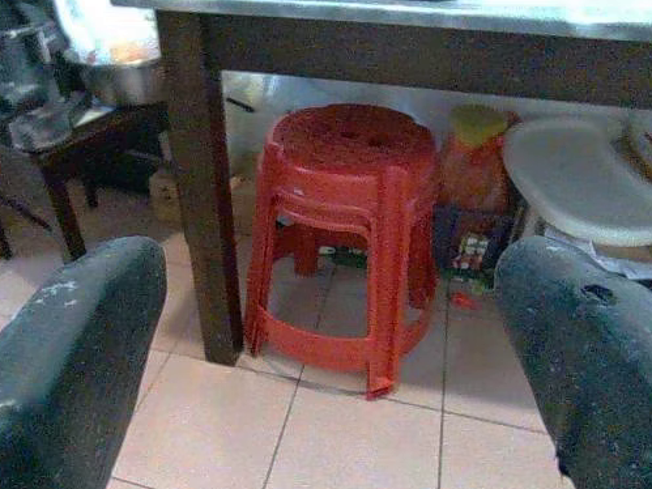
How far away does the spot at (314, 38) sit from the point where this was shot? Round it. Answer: The spot at (314, 38) sits about 64 centimeters away.
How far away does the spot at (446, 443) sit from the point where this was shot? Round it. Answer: The spot at (446, 443) sits about 95 centimeters away.
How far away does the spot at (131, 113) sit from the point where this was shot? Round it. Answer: The spot at (131, 113) sits about 105 centimeters away.
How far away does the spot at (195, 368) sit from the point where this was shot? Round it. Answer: The spot at (195, 368) sits about 107 centimeters away.
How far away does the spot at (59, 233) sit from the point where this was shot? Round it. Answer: The spot at (59, 233) sits about 101 centimeters away.
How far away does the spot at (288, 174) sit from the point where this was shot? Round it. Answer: The spot at (288, 174) sits about 83 centimeters away.
